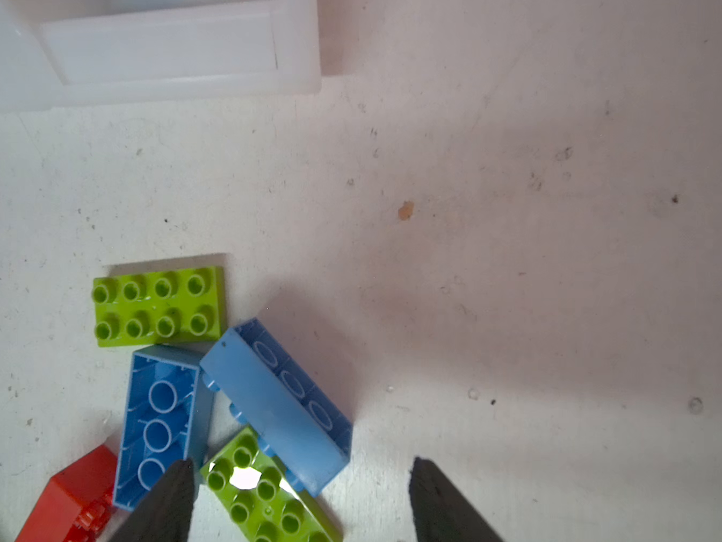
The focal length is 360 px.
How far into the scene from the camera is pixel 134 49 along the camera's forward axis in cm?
12.1

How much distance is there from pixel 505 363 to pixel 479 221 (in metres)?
0.055

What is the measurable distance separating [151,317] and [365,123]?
127 millimetres

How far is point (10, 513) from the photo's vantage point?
0.533 ft

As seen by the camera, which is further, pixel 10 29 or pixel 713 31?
pixel 713 31

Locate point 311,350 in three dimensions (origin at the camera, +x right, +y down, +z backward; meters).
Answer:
(-0.024, 0.034, -0.162)

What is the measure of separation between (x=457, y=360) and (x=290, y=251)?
8.4 cm

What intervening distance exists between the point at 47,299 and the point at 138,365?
75 mm

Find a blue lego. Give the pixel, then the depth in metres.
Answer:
(276, 400), 0.132 metres

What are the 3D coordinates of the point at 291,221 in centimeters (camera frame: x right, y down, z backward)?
(-3.3, -2.1, -16.2)

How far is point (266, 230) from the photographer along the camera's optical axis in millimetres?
162

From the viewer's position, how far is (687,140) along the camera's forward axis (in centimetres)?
16.0

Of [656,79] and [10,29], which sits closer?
[10,29]

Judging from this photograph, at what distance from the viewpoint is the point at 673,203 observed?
16.0 centimetres

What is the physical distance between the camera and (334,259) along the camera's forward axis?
0.531ft

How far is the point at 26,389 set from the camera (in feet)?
0.536

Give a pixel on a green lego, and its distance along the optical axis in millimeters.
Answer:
(276,506), 153 millimeters

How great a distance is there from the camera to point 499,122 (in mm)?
161
